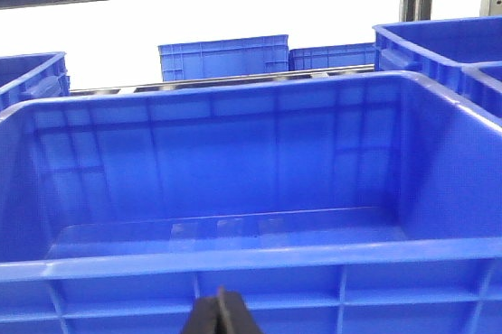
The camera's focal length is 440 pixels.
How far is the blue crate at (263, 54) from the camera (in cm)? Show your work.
Real size: about 39.5 cm
Opposite edges: (161, 63), (287, 52)
Apparent size = sqrt((287 - 161)^2 + (63 - 52)^2) = 126 px
Distance = focal length * real size / apparent size = 440 * 39.5 / 126 = 137.9 cm
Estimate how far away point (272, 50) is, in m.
1.38
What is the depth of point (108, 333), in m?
0.22
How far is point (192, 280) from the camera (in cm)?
20.1
